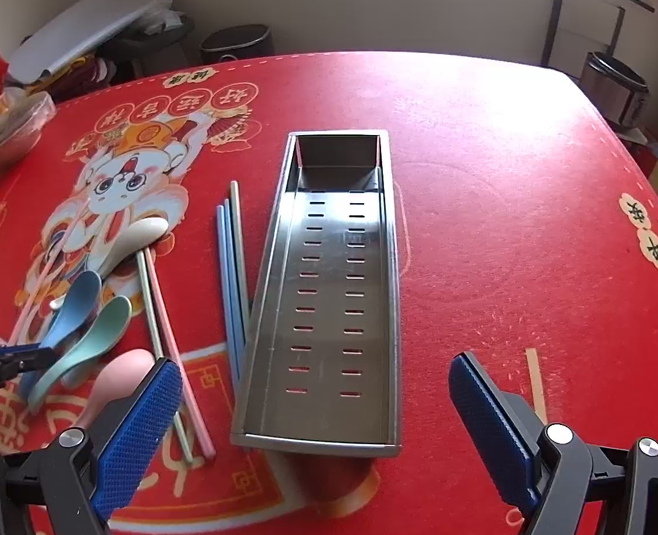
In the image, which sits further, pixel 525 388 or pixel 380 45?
pixel 380 45

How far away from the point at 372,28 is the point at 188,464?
1.341 m

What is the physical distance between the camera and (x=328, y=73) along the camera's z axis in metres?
0.493

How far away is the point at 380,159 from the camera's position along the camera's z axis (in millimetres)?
326

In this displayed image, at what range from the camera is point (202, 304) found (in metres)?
0.282

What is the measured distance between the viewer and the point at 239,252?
0.302 metres

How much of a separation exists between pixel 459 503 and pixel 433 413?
0.068m

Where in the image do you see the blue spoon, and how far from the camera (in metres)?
[77, 305], 0.263 metres

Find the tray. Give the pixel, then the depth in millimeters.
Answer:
[260,323], 228 millimeters

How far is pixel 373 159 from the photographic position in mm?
353

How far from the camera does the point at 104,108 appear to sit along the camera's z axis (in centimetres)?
51.2

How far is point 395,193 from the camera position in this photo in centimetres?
33.9

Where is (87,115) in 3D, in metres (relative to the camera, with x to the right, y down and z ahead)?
(-0.439, -0.280, 0.507)

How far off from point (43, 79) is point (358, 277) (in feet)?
3.077

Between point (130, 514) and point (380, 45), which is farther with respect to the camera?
point (380, 45)

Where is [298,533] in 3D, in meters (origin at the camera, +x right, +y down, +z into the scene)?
(-0.017, 0.169, 0.183)

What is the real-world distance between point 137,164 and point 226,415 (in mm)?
336

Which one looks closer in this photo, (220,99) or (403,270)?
(403,270)

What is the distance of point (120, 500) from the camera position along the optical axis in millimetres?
64
